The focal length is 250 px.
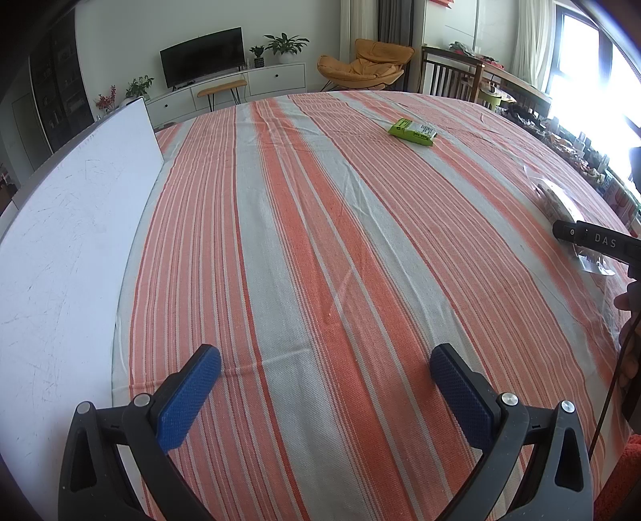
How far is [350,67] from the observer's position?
1.56 meters

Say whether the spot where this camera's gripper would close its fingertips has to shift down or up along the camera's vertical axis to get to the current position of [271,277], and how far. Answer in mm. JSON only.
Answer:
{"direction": "up", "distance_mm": 34}

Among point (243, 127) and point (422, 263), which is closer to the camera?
point (422, 263)

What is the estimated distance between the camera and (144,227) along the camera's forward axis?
177 millimetres

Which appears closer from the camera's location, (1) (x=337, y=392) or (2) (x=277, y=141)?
(1) (x=337, y=392)

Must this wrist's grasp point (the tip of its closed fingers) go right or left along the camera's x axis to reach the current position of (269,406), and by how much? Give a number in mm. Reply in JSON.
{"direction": "left", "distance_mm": 25}

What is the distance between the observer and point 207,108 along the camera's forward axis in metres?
1.90

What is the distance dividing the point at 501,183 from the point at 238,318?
295 millimetres

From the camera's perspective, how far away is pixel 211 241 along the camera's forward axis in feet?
0.53

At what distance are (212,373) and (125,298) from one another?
0.326 ft

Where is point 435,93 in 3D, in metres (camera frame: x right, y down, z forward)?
(1.003, -1.629, 1.597)

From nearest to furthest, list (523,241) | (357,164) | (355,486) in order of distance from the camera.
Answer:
(355,486), (523,241), (357,164)

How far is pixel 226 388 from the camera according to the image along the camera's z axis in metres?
0.10

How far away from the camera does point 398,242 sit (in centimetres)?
15.8

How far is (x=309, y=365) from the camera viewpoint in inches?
4.39

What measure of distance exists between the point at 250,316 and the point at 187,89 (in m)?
2.76

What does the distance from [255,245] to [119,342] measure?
115mm

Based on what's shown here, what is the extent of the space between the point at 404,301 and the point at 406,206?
87 millimetres

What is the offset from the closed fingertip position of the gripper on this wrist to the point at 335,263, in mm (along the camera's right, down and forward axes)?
(8, -42, 17)

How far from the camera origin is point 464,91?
129.3 centimetres

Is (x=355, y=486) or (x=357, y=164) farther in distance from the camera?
(x=357, y=164)

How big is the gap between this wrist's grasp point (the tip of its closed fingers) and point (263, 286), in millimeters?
45

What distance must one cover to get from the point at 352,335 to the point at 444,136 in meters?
0.32

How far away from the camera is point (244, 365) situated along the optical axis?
0.364 feet

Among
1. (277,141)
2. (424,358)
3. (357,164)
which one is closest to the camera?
(424,358)

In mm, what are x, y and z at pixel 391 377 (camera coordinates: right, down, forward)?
(32, 48, 107)

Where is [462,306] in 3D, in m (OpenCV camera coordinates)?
(0.081, 0.018, 0.128)
